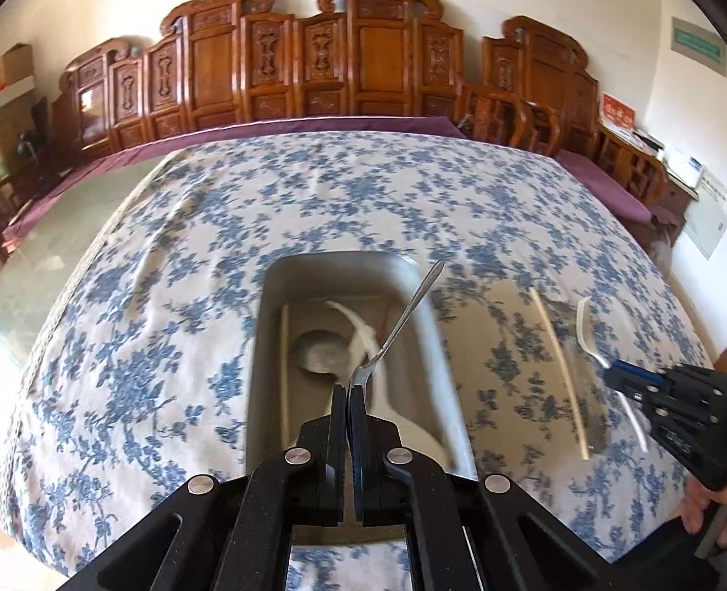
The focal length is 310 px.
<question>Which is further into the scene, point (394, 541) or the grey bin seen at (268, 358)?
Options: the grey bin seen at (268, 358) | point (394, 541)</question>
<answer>the grey bin seen at (268, 358)</answer>
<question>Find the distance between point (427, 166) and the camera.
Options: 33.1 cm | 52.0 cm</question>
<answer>52.0 cm</answer>
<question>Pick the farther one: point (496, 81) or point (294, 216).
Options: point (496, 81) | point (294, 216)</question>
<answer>point (496, 81)</answer>
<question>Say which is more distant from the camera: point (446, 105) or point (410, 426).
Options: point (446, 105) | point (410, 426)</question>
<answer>point (446, 105)</answer>
